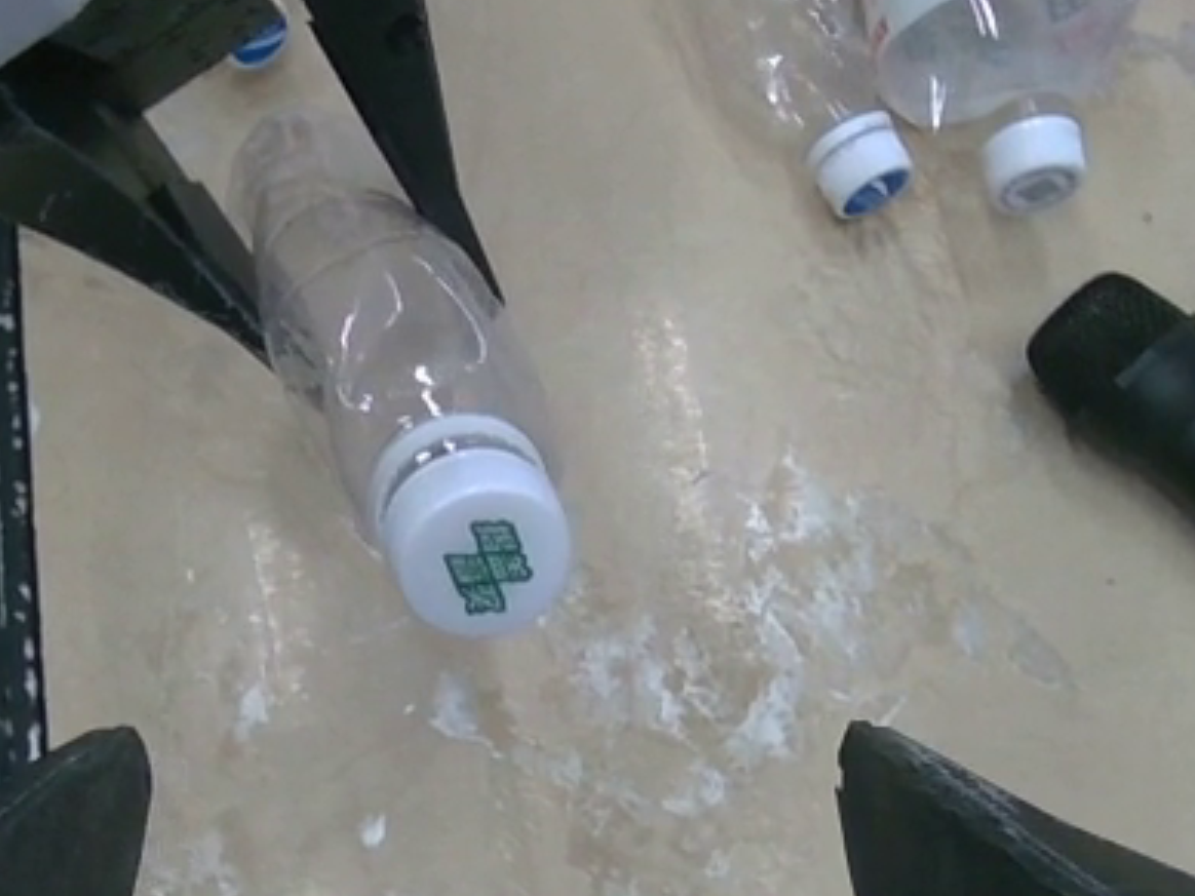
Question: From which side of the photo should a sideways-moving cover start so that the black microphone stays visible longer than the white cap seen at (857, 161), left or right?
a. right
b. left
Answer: b

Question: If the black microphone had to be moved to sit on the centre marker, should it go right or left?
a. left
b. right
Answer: a

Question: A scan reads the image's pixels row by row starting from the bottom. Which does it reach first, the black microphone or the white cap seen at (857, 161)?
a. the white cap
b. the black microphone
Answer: b

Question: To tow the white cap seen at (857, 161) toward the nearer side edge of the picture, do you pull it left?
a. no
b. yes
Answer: a

